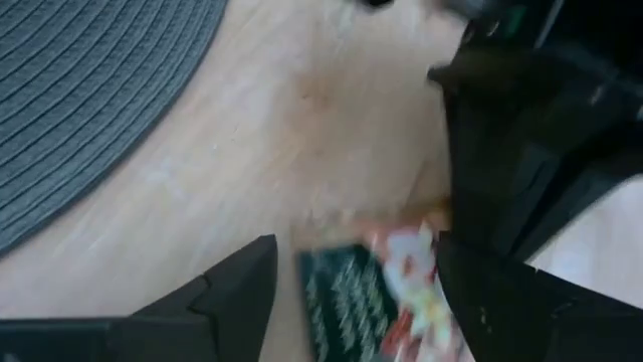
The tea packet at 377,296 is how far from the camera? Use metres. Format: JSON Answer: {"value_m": 0.108}
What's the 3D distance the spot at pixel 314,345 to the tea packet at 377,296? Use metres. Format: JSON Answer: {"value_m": 0.025}
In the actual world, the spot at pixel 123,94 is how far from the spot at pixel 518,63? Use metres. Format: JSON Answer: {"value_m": 0.120}
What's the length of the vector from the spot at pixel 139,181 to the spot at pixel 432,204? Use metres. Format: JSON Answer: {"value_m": 0.099}
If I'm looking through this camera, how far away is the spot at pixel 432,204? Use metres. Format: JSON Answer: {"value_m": 0.121}
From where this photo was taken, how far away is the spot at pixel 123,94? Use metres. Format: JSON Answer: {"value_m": 0.101}
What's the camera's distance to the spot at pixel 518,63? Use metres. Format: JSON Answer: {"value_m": 0.094}
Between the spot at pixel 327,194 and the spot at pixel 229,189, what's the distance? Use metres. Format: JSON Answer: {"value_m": 0.032}
